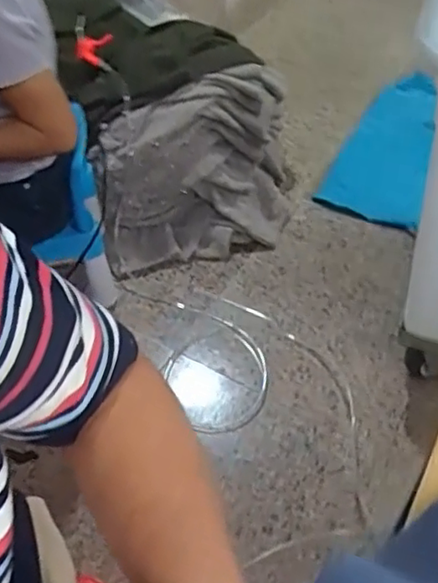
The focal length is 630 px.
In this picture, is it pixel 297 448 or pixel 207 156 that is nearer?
pixel 297 448

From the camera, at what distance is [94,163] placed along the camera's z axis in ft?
4.591

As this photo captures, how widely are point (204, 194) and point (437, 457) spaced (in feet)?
3.539

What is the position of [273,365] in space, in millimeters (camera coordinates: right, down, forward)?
(115, 155, 1350)

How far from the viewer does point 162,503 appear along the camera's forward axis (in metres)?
0.314

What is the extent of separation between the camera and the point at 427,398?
4.322ft

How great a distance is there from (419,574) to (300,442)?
34.55 inches

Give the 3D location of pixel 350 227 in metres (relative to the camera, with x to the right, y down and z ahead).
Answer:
(0.333, -0.162, 1.603)

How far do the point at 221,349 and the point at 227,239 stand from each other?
0.296 m

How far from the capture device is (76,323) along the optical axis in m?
0.338

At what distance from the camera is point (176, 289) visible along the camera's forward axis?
4.929 feet

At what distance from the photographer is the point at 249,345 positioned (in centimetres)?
137.6

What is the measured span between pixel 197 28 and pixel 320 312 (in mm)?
756

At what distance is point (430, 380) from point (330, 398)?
0.690 feet

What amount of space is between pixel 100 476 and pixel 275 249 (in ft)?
4.001

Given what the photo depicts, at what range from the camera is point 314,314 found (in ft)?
4.597

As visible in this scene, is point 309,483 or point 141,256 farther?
point 141,256

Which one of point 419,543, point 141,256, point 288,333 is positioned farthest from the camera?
point 141,256

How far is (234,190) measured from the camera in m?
1.521

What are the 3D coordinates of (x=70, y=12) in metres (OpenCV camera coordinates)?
(-0.373, -0.702, 1.555)

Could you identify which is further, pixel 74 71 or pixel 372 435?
pixel 74 71

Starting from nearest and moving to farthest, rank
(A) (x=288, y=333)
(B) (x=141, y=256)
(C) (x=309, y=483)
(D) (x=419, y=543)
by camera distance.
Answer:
(D) (x=419, y=543) < (C) (x=309, y=483) < (A) (x=288, y=333) < (B) (x=141, y=256)

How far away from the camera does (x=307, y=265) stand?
153.5 cm
